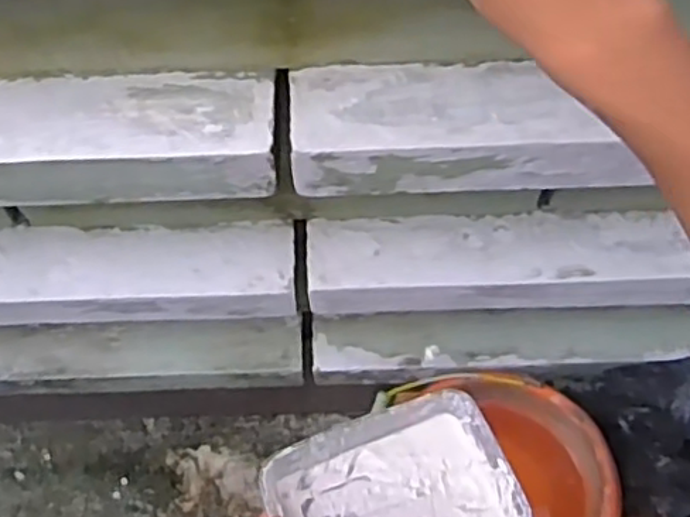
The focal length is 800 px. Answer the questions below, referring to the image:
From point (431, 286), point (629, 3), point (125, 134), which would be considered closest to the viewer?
point (629, 3)

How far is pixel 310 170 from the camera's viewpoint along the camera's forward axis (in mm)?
692

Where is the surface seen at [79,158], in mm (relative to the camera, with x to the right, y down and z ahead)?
(-221, -82, 662)

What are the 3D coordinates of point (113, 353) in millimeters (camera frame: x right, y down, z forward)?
(-342, 141, 1162)

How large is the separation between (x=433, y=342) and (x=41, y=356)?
57.5 cm

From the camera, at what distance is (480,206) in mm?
958

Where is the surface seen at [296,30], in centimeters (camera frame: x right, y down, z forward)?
(-4.1, -18.5, 65.9)

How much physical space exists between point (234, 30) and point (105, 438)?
1130 millimetres

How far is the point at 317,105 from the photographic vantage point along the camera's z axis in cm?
68.8

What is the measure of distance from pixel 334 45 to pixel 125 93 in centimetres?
18.6

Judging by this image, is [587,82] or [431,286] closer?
[587,82]

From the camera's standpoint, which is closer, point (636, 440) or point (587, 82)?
point (587, 82)

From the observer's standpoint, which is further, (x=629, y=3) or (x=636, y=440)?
(x=636, y=440)

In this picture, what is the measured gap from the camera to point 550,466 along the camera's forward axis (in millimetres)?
1039

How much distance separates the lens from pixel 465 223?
955 mm

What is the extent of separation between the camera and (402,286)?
0.911 m

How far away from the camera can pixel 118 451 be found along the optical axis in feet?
5.111

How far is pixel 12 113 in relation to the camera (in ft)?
2.241

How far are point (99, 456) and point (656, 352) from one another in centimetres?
104.5

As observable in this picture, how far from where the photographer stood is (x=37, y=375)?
114.7cm

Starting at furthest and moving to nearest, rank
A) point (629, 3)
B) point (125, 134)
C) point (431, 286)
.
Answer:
1. point (431, 286)
2. point (125, 134)
3. point (629, 3)

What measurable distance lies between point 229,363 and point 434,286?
0.394 m

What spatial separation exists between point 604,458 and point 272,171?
0.556m
